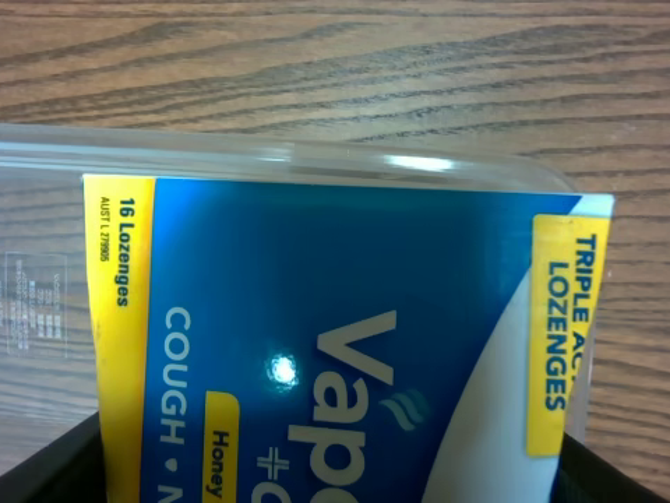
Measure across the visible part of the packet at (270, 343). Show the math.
Real span ≈ 7.2 cm
Endpoints: (96, 338), (584, 354)
Apparent span = sqrt((584 - 96)^2 + (354 - 338)^2) = 488 px
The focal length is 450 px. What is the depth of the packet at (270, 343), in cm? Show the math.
Depth = focal length * real span / apparent span = 450 * 7.2 / 488 = 6.6 cm
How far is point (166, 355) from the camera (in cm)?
6.8
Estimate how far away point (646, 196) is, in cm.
18.2
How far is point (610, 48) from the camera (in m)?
0.18
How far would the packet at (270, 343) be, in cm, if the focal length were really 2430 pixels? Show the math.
Depth = focal length * real span / apparent span = 2430 * 7.2 / 488 = 35.9 cm
